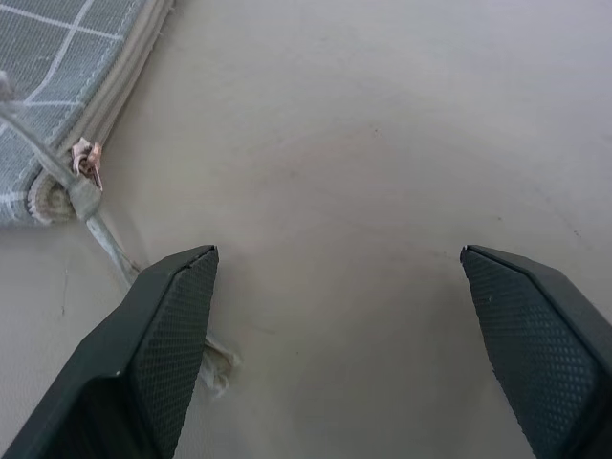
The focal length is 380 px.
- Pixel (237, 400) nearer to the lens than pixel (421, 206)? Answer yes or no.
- Yes
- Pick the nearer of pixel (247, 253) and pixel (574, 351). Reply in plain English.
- I'd say pixel (574, 351).
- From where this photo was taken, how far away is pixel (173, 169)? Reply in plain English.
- Its depth is about 11.9 centimetres.
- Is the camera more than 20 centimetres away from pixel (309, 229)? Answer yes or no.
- No
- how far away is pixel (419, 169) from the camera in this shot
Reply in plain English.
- Looks like 12.1 centimetres.
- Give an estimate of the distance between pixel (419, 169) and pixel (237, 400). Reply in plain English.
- It comes to 8.6 centimetres.
